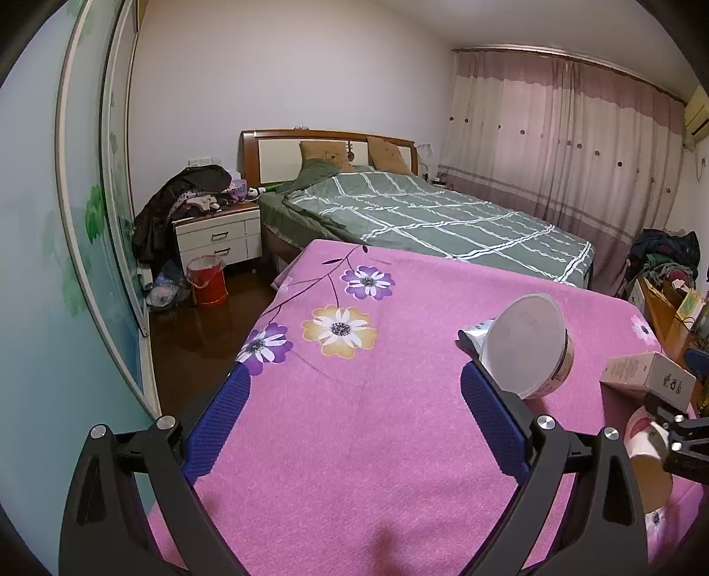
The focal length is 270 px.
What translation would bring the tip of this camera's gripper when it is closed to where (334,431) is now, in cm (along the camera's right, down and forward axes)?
(-1.2, 6.0, 3.8)

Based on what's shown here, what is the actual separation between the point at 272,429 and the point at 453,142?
3.62 metres

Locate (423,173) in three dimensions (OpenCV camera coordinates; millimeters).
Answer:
(883, -1455, 3035)

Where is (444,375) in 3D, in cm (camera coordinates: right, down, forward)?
(7.9, 7.2, 21.7)

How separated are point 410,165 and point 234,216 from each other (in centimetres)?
203.3

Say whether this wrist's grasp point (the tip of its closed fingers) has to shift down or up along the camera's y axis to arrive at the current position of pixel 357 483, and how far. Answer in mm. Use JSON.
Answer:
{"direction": "down", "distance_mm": 81}

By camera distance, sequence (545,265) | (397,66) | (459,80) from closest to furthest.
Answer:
(545,265), (397,66), (459,80)

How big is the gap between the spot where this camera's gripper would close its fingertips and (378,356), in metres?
0.11

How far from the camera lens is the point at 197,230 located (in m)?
1.44

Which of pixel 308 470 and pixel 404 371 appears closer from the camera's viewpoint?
pixel 308 470

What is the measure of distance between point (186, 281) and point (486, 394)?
1.79m

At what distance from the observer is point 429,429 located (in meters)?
0.17

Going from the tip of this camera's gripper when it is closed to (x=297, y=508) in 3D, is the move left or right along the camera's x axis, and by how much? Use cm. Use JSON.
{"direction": "left", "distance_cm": 3.1}

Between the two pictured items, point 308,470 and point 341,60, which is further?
point 341,60

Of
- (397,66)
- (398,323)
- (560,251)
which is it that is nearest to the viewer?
(398,323)

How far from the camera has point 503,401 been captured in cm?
7.6

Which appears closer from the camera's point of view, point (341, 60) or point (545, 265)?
point (545, 265)

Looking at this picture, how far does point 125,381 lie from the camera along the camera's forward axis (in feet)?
1.89

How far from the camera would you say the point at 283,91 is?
5.593ft

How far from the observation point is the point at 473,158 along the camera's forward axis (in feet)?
9.10

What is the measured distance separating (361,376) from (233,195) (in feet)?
5.89

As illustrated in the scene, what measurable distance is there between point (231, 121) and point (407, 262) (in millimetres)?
1988

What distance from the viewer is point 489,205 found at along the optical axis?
6.735 feet

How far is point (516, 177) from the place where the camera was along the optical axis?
2.45 meters

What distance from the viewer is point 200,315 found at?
1429mm

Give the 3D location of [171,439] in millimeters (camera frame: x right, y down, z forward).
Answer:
(-53, 43, 58)

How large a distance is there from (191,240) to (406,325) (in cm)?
159.9
